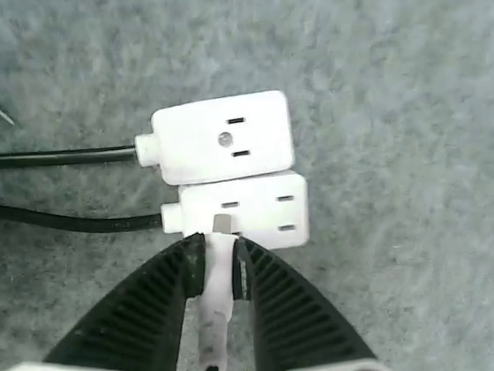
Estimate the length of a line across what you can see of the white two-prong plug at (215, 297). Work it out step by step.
True span ≈ 5.3 cm
Edge pixels: (212, 366), (219, 213)
Span in the image = √((219 − 212)² + (366 − 213)²) = 153 px
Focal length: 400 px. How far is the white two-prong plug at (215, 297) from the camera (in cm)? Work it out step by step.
Depth = focal length × true span / span in the image = 400 × 5.3 / 153 = 13.9 cm
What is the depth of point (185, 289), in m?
0.117
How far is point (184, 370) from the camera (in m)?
0.178
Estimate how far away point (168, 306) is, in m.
0.100
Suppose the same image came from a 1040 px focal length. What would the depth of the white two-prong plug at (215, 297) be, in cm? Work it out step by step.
Depth = focal length × true span / span in the image = 1040 × 5.3 / 153 = 36.0 cm
